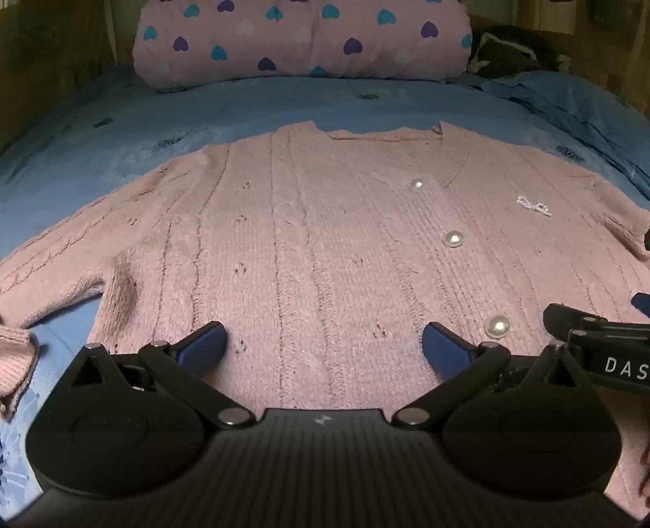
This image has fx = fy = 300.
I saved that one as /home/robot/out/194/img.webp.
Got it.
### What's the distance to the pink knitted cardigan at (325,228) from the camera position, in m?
0.198

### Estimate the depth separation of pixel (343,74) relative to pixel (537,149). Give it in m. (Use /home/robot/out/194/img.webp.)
0.313

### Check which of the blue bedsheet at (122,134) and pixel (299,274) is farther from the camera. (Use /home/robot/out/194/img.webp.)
blue bedsheet at (122,134)

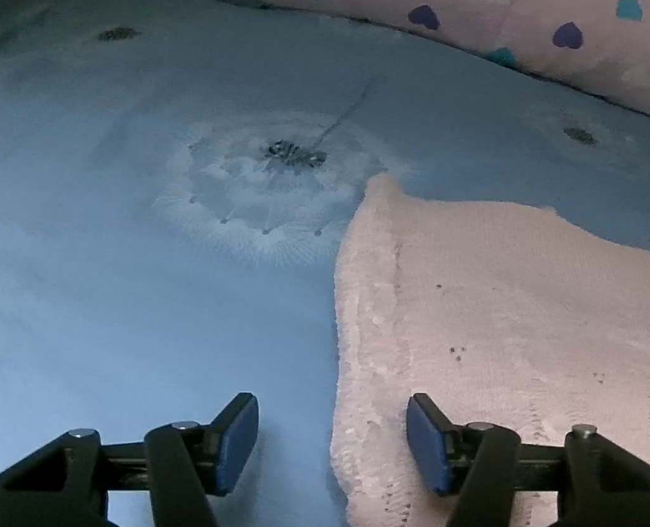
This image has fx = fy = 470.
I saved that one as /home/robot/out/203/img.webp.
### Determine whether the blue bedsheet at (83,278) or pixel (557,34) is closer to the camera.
blue bedsheet at (83,278)

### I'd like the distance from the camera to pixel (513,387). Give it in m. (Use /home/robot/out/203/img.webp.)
0.175

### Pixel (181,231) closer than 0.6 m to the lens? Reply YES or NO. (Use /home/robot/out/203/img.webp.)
YES

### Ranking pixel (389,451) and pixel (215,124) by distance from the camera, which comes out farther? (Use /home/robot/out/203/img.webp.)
pixel (215,124)

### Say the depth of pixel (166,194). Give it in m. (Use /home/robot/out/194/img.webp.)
0.234

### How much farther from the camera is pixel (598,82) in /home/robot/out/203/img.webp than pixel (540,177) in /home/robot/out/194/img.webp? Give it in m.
0.312

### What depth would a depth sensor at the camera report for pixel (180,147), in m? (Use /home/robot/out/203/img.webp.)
0.336

